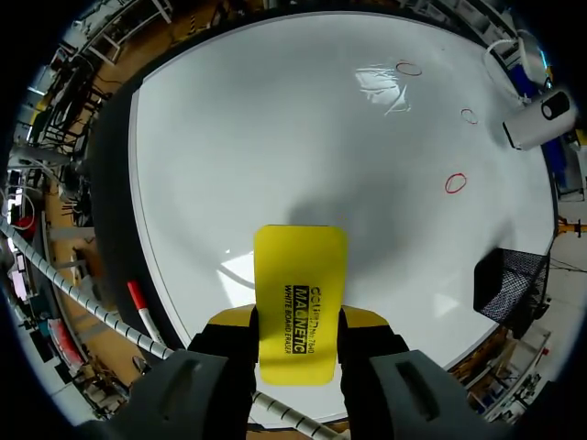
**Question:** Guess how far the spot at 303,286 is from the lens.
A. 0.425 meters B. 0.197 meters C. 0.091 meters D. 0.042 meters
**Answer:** C.

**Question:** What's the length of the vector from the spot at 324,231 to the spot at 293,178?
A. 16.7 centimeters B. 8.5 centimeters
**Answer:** B.

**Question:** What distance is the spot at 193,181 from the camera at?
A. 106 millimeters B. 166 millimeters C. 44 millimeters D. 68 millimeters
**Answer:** B.

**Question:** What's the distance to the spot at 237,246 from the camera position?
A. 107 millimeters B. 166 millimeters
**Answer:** B.

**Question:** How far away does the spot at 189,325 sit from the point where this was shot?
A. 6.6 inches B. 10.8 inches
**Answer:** A.

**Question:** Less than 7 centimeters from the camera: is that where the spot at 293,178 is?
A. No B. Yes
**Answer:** A.

